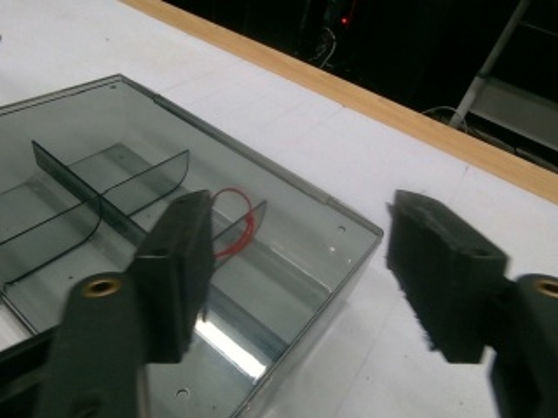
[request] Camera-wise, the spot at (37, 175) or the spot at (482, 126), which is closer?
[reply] The spot at (37, 175) and the spot at (482, 126) differ in depth, and the closer of them is the spot at (37, 175).
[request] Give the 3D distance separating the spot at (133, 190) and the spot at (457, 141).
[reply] A string stretched from the spot at (133, 190) to the spot at (457, 141) would measure 0.32 meters.
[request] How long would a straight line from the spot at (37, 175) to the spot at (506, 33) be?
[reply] The estimated distance from the spot at (506, 33) to the spot at (37, 175) is 1.51 meters.
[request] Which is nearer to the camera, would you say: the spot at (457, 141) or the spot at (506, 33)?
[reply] Depth-wise, of the spot at (457, 141) and the spot at (506, 33), the nearer is the spot at (457, 141).
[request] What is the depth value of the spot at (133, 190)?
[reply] The spot at (133, 190) is at a depth of 0.20 meters.
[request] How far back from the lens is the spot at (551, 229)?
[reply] The spot at (551, 229) appears at a camera distance of 0.27 meters.
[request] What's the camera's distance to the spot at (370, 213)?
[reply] The camera sees the spot at (370, 213) at a depth of 0.25 meters.
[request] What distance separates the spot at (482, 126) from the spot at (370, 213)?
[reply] The Euclidean distance from the spot at (482, 126) to the spot at (370, 213) measures 1.52 meters.
